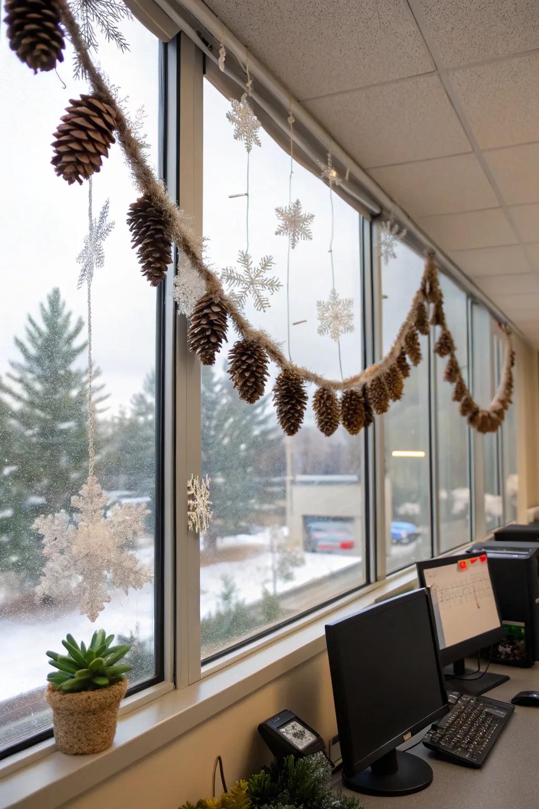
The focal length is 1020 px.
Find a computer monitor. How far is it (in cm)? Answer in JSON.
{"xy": [386, 692], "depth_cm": 201.3}
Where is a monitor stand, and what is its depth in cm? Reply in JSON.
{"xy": [392, 776], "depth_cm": 201.1}
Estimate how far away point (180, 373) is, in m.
2.01
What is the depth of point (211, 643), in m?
2.14
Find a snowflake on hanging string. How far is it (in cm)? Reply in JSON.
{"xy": [91, 551], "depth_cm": 170.8}
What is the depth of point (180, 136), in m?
2.04
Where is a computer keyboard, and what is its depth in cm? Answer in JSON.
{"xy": [469, 729], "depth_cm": 219.6}
